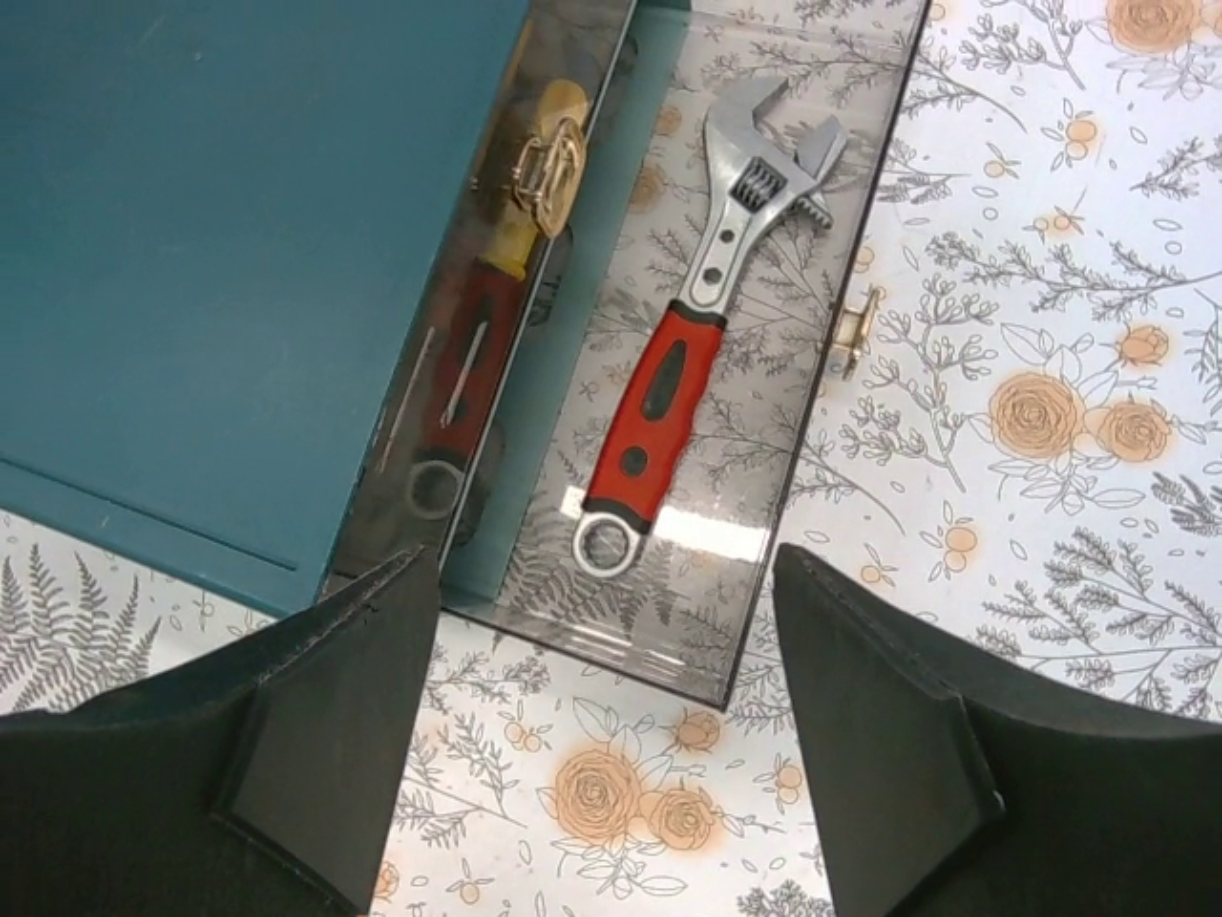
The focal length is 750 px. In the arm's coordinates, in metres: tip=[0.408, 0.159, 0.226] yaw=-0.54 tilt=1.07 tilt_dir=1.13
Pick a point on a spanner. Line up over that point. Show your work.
Spanner: at (757, 182)
Spot straight below the gripper: (695, 590)
Offset right in the image ≈ 0.036 m
Offset up in the image ≈ 0.191 m
Image right, in the arm's axes = (cos(yaw), sin(yaw)) = (cos(-0.54), sin(-0.54)) = (0.858, -0.514)
Image up, in the arm's axes = (-sin(yaw), cos(yaw)) = (0.514, 0.858)
Move = offset right × image right + offset up × image up = 0.036 × (0.858, -0.514) + 0.191 × (0.514, 0.858) = (0.129, 0.145) m
Target = tip + move = (0.408, 0.159) + (0.129, 0.145) = (0.537, 0.304) m
Length of the move = √(0.129² + 0.145²) = 0.194 m
Lined up before moving (within 0.02 m)? 0.194 ≥ 0.02, so no
